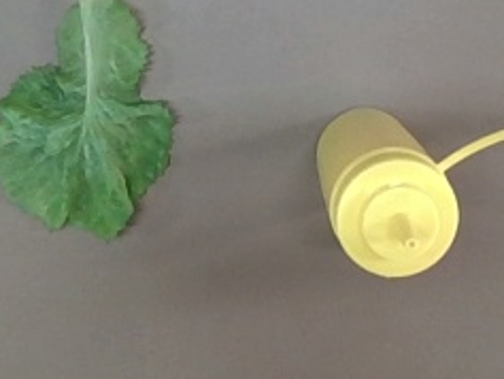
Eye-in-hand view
(1) If this picture were projected onto a screen, which side would the lettuce leaf be on for the audience in front: right or left?
Solution: Left
(2) If air were blown at the lettuce leaf from the photo's middle outward, which way would the lettuce leaf be pushed, left or right?
Solution: Left
